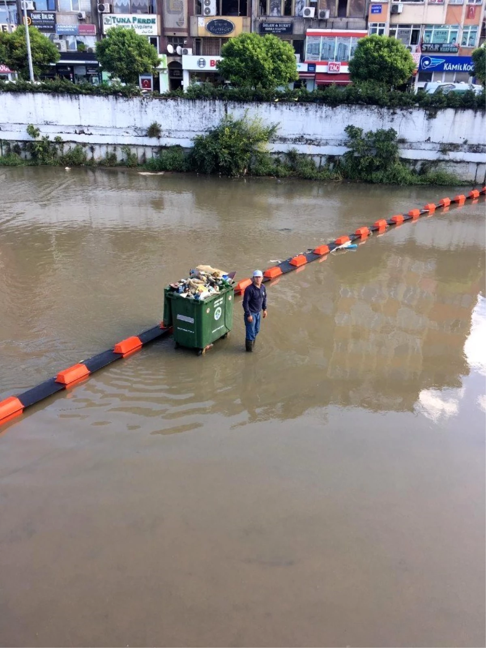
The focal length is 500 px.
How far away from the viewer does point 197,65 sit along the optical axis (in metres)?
34.8

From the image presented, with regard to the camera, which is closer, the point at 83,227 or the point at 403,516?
the point at 403,516

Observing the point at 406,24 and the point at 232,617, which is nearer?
the point at 232,617

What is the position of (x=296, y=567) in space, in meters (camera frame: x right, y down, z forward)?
(0.45, 2.07, 4.27)

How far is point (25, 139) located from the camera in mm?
23797

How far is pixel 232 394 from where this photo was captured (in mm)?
6664

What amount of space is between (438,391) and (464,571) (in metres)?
2.98

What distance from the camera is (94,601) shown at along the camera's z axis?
12.9 ft

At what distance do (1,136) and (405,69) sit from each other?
19095 mm

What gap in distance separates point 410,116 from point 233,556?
21584mm

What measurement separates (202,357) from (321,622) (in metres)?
4.30

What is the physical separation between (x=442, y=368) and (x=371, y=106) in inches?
692

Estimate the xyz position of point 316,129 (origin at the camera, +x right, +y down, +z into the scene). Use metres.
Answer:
(3.29, -8.67, 22.31)

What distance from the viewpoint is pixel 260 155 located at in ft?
72.5

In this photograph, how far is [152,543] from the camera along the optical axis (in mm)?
4465

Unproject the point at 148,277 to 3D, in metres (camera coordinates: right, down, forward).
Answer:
(-1.98, -0.97, 10.44)

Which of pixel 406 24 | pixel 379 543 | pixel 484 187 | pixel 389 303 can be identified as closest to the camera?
pixel 379 543

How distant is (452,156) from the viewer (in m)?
21.2

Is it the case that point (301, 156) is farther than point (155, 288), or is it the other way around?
point (301, 156)

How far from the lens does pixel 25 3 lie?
2489 cm

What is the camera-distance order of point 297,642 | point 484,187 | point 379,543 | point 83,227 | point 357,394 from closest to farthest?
point 297,642
point 379,543
point 357,394
point 83,227
point 484,187

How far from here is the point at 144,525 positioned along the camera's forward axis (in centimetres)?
465

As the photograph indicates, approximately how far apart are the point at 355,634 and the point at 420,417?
10.3 ft
